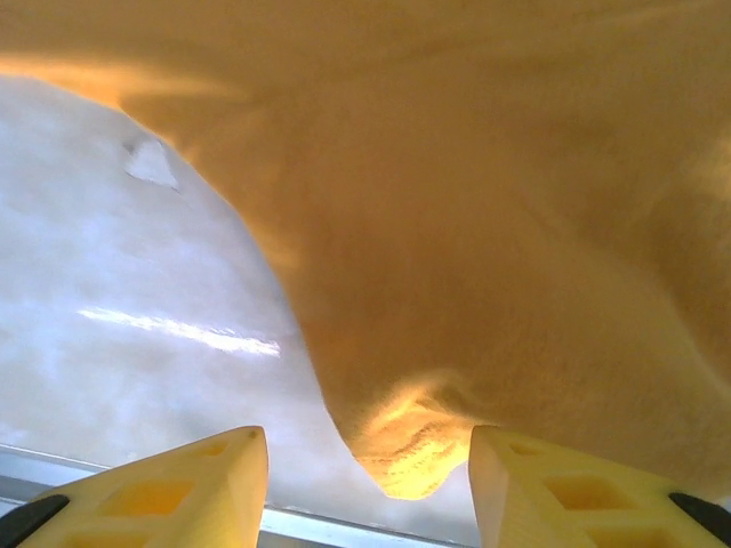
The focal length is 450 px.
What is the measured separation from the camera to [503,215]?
0.116 metres

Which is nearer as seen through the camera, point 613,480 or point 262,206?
point 613,480

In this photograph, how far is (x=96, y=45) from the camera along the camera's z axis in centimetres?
12.1

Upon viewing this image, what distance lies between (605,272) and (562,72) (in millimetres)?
53

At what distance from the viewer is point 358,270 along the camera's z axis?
0.120 metres

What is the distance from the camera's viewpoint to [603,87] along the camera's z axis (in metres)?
0.116

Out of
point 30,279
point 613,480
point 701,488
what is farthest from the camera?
point 30,279

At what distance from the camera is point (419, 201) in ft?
0.384

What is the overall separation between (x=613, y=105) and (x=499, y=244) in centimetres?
4.8

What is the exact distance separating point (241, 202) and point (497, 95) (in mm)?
74

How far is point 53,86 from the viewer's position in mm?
126

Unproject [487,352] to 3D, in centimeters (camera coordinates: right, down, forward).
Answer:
(3.0, 1.8, 11.1)

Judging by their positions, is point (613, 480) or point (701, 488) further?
point (701, 488)

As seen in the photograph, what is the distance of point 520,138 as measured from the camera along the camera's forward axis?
0.119 metres

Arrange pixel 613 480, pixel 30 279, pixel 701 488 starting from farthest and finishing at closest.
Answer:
pixel 30 279, pixel 701 488, pixel 613 480

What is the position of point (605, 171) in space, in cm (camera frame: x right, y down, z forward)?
(6.3, -2.8, 11.8)

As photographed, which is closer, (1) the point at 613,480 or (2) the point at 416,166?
(1) the point at 613,480

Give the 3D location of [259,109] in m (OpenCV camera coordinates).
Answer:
(-0.029, -0.046, 0.121)

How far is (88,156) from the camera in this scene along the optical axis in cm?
12.9

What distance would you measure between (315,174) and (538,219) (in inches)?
2.35

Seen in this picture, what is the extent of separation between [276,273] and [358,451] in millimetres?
54

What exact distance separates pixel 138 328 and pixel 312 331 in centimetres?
5.6

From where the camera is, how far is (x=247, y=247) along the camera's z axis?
131mm
